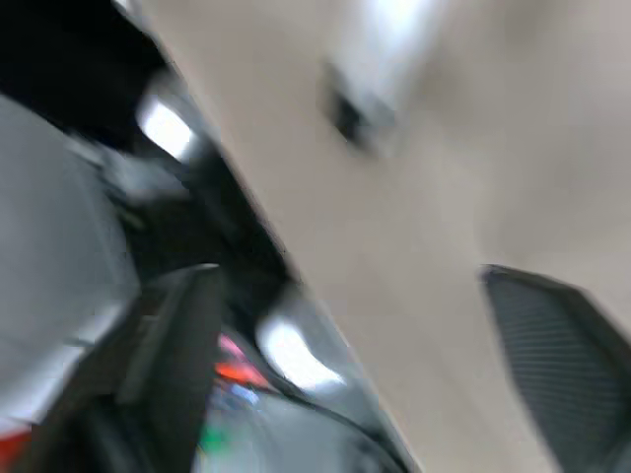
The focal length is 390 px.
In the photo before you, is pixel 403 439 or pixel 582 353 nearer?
pixel 582 353

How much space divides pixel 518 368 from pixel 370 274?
2.24 inches

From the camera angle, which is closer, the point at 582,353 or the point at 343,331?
the point at 582,353

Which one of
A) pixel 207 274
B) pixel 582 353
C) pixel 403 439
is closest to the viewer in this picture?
pixel 582 353

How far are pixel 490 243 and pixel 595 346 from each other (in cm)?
5.1

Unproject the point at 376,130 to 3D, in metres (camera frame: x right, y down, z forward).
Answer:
(0.021, -0.039, 0.134)

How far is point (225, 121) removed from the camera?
181 millimetres

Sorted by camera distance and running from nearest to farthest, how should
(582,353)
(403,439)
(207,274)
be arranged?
(582,353) < (207,274) < (403,439)

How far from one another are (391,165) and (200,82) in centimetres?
11.8

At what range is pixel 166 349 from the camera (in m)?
0.062

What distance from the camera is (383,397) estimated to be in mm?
129

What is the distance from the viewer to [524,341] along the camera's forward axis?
82mm

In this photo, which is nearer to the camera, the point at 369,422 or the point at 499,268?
the point at 499,268

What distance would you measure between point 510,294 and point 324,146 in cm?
8.5

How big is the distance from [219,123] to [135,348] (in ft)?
0.475

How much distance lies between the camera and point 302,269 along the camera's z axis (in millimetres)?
149

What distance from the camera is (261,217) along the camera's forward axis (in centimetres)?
16.4

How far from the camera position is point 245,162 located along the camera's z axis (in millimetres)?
171

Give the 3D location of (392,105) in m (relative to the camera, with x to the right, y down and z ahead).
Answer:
(0.027, -0.046, 0.131)

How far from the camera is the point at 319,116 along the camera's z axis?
5.82 inches

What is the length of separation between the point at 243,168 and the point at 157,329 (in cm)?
11.9

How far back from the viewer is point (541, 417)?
7.6cm

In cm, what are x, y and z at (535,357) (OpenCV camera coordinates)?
(4.5, 2.3, 7.8)
